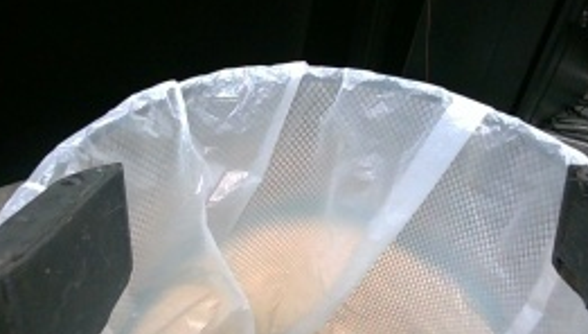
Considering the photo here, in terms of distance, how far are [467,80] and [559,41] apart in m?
0.272

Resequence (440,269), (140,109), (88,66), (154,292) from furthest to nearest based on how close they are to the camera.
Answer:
(88,66) → (440,269) → (154,292) → (140,109)

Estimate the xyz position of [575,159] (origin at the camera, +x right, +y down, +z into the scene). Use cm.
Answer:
(12.1, -0.3, 20.9)

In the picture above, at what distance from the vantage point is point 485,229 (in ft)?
0.827

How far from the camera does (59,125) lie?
1.257m

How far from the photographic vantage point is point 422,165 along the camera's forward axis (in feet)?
0.831

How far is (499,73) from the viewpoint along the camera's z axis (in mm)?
1475

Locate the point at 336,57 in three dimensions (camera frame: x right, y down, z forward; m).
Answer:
(0.141, -0.359, 1.596)

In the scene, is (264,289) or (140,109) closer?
(140,109)

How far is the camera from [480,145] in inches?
9.26

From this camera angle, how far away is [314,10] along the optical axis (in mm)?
1472

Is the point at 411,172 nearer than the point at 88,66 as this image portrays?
Yes

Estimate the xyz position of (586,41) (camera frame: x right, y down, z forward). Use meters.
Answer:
(0.918, -0.392, 1.507)

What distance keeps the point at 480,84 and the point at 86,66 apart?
3.734 ft

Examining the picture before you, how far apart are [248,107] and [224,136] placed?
0.063 ft

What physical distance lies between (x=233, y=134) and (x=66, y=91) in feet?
3.649

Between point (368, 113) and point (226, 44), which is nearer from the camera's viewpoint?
point (368, 113)

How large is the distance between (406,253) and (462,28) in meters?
1.274

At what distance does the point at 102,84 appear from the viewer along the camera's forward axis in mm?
1249

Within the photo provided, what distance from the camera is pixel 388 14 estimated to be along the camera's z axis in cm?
141.3

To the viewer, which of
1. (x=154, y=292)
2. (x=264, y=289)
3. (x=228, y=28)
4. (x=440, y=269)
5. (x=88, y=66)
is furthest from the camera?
(x=228, y=28)

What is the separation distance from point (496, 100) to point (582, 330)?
1.459 metres

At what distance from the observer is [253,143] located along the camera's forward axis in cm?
25.3
